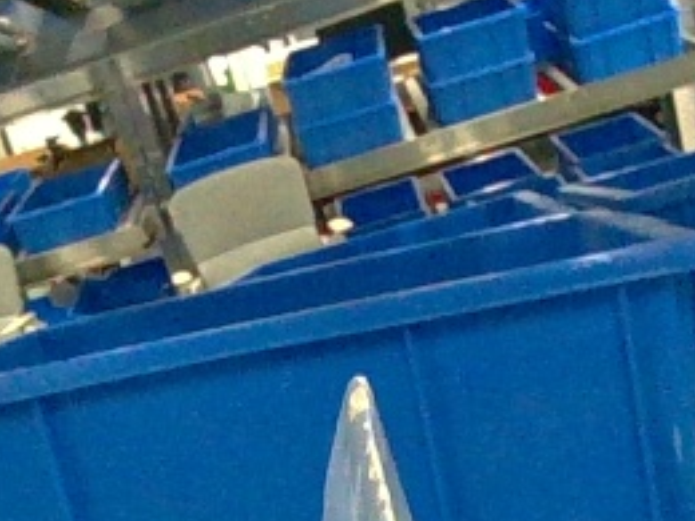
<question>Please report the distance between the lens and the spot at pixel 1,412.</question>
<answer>56.2 cm.</answer>
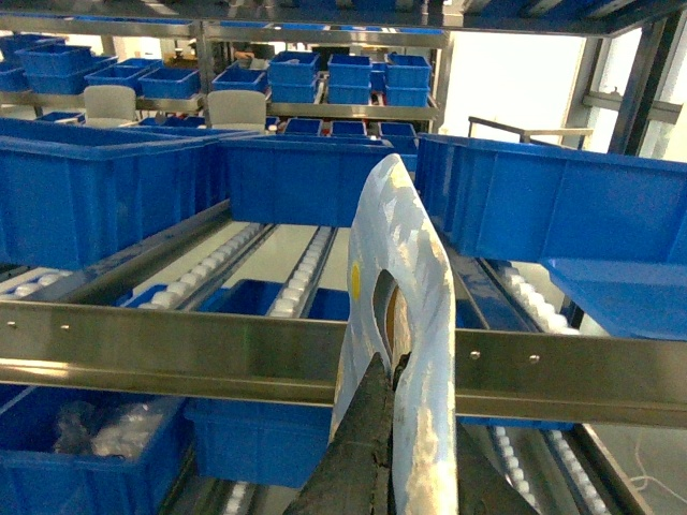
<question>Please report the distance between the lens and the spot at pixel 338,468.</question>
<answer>6.5 cm.</answer>
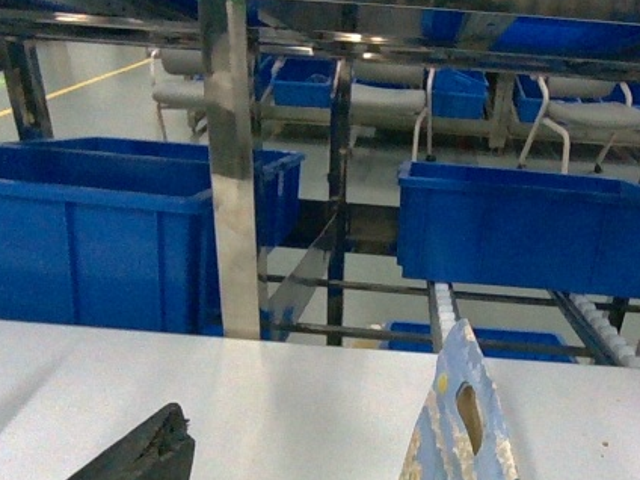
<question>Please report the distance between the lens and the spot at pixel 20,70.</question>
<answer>132.7 cm.</answer>
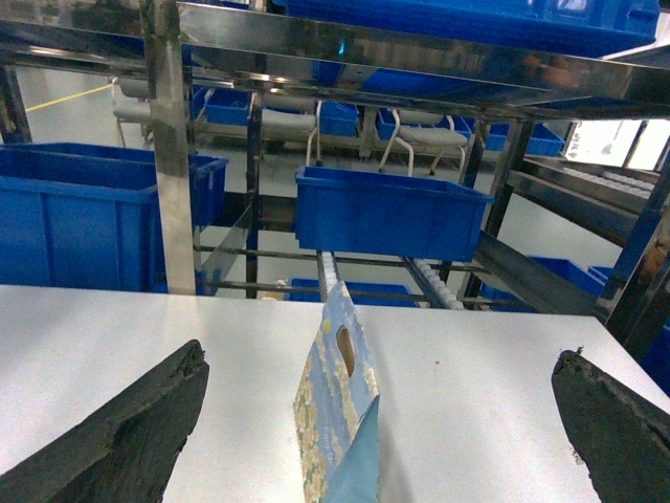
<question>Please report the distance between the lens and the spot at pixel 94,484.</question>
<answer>6.3 cm.</answer>
